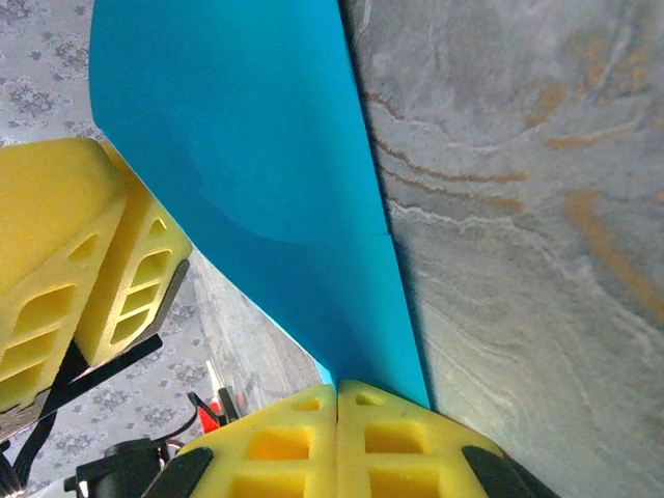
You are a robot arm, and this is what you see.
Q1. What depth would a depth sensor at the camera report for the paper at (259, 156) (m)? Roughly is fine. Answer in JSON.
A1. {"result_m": 0.08}

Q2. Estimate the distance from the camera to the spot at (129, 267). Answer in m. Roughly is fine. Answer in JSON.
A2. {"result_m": 0.09}

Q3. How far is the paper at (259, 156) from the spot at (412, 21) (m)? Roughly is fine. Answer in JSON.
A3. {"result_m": 0.04}

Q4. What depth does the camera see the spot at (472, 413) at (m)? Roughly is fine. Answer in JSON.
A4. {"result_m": 0.07}

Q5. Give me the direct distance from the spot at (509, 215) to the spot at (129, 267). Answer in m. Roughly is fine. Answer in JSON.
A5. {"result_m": 0.08}

